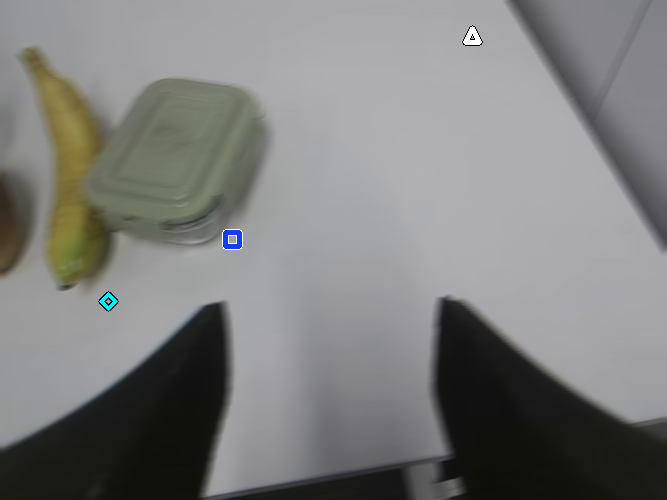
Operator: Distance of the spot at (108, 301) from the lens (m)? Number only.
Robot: 0.378
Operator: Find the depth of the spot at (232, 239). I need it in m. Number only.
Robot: 0.406
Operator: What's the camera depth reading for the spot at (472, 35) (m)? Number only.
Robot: 0.541
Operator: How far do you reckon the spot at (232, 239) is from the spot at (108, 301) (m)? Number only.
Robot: 0.100
